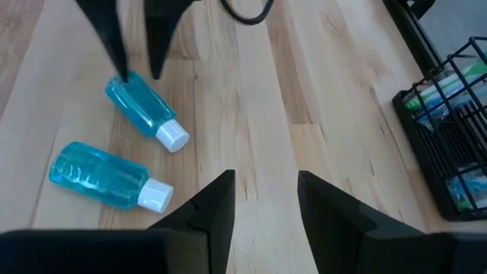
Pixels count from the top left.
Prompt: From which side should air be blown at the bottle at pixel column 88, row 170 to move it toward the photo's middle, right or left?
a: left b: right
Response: a

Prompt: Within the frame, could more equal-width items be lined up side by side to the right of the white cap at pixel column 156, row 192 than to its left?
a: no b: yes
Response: b

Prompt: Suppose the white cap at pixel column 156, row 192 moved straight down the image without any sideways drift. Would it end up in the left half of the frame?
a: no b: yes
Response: b

